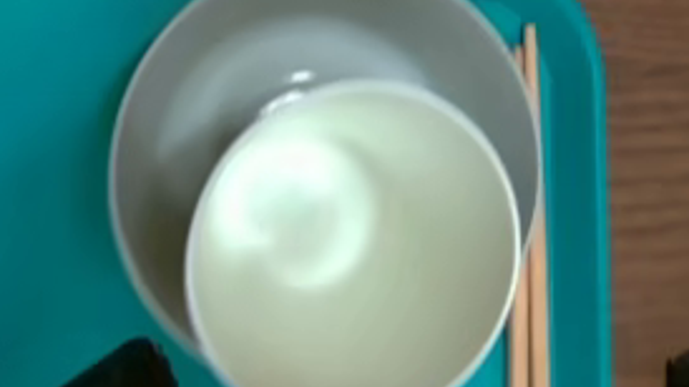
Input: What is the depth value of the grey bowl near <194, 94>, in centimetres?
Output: Approximately 23.1cm
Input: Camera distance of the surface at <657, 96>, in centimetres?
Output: Approximately 30.6cm
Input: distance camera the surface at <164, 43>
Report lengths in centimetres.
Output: Approximately 20.9cm
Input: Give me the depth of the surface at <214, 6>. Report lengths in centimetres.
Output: Approximately 21.4cm
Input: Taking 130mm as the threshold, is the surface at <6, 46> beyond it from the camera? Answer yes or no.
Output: Yes
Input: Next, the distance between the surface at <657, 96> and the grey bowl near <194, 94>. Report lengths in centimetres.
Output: Approximately 18.0cm
